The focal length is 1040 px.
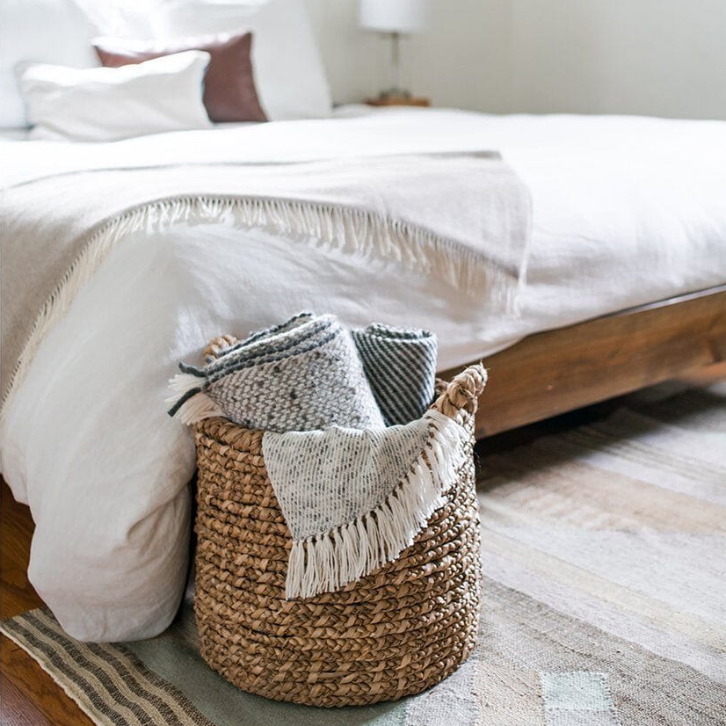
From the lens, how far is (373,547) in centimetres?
128

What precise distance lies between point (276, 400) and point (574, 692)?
0.56 m

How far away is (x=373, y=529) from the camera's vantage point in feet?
4.19

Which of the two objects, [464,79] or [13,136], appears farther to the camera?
[464,79]

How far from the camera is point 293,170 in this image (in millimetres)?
1852

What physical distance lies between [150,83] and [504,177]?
1245 mm

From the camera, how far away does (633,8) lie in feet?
13.7

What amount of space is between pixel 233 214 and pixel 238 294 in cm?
15

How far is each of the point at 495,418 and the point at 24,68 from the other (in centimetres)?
168

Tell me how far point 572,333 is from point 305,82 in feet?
5.20

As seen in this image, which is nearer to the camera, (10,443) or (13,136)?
(10,443)

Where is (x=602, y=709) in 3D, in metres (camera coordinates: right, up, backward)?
(0.31, -0.45, -1.36)

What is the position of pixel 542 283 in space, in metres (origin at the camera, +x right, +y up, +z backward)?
(0.33, 0.15, -1.91)

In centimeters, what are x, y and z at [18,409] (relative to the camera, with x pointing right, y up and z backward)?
(-53, -7, -162)

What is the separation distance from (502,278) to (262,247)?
1.56 ft

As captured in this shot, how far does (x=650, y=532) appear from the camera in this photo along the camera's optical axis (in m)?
1.89

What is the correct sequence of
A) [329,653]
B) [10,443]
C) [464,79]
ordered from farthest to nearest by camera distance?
[464,79] → [10,443] → [329,653]

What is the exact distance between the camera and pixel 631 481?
2131mm

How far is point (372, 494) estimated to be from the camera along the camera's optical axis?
1289 mm

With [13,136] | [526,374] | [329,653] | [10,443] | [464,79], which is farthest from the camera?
[464,79]

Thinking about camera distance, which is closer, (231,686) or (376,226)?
(231,686)

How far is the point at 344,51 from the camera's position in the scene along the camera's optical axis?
419 cm

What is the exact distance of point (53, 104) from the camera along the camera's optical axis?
8.79ft
